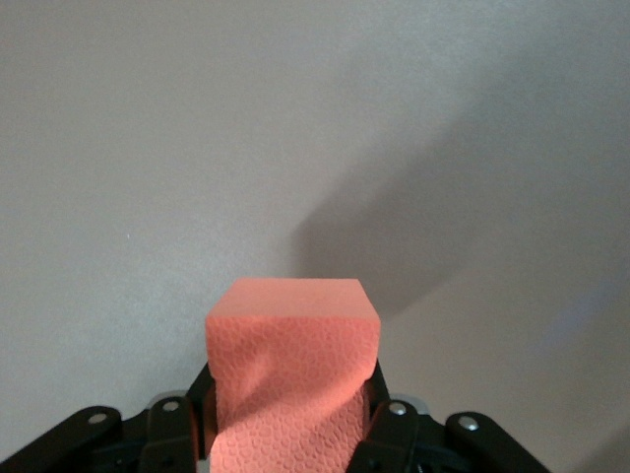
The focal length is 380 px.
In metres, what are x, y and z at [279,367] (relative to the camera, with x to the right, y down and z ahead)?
(-0.013, 0.043, 0.130)

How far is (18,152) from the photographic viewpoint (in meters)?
0.23

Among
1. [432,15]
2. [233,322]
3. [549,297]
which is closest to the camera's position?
[233,322]

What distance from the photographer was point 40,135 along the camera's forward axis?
23.0 centimetres

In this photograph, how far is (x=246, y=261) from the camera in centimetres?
23.9

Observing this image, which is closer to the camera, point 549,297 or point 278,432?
point 278,432

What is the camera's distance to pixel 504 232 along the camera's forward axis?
9.09 inches

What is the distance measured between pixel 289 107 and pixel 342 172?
49 mm

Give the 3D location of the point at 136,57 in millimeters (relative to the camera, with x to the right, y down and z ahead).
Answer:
(-106, -107, 221)

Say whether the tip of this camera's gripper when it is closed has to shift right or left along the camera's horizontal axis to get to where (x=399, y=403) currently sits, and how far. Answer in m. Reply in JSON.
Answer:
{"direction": "right", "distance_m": 0.035}

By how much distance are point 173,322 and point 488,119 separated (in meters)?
0.23

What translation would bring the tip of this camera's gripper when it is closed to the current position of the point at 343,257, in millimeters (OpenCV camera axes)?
(26, -52, 72)

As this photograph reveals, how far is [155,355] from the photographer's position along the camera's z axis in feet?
0.82

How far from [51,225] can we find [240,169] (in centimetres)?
12.6

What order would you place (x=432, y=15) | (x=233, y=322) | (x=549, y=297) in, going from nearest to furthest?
(x=233, y=322) → (x=432, y=15) → (x=549, y=297)

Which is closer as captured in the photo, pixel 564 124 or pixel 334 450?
pixel 334 450

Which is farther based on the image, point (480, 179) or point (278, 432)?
point (480, 179)

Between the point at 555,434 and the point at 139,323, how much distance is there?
0.28 meters

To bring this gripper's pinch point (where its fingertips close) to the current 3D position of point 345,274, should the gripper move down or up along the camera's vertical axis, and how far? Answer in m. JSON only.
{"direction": "up", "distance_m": 0.041}

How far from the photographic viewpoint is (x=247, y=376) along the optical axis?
0.13 m

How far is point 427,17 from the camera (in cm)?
21.3

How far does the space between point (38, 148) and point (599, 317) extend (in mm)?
363

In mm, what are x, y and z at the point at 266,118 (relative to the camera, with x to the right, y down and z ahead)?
(-30, -72, 224)

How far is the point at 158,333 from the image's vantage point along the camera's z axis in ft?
0.81

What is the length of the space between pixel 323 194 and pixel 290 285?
0.08m

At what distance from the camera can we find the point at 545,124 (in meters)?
0.22

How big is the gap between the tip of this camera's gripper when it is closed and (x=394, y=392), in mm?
111
